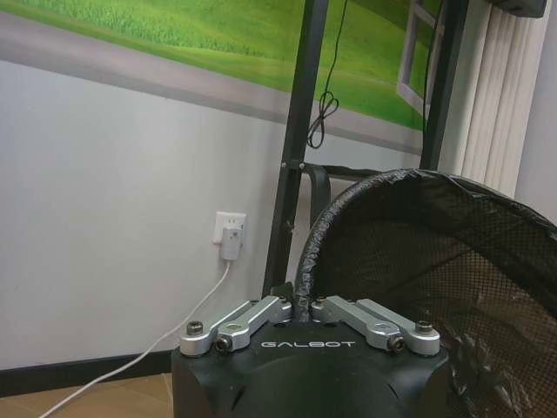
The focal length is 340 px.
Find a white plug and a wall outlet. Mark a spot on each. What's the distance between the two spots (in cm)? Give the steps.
White plug: pixel (231, 244), depth: about 88.7 cm
Wall outlet: pixel (224, 218), depth: about 89.9 cm
Offset across the image: about 7.0 cm
Depth offset = 89.9 - 88.7 = 1.2 cm
Straight-line distance = sqrt(offset across the image^2 + depth offset^2) = sqrt(7.0^2 + 1.2^2) = 7.1 cm
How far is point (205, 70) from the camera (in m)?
0.818
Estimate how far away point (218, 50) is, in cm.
82.5
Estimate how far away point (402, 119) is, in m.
1.150
